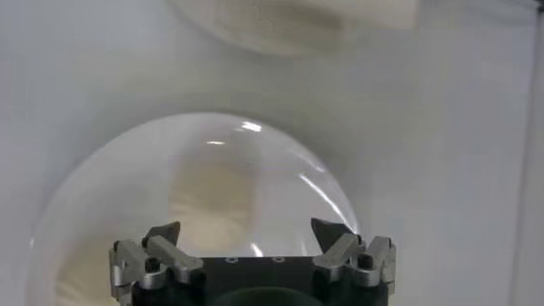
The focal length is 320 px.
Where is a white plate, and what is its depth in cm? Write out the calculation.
Location: (207, 170)
Opposite edges: (30, 261), (315, 158)
Apparent span = sqrt((315 - 30)^2 + (261 - 158)^2) = 303 px
Physical span: about 26.9 cm
Depth = focal length * physical span / apparent span = 320 * 26.9 / 303 = 28.4 cm
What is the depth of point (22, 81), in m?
0.296
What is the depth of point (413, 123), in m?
0.352
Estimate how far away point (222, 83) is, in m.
0.324
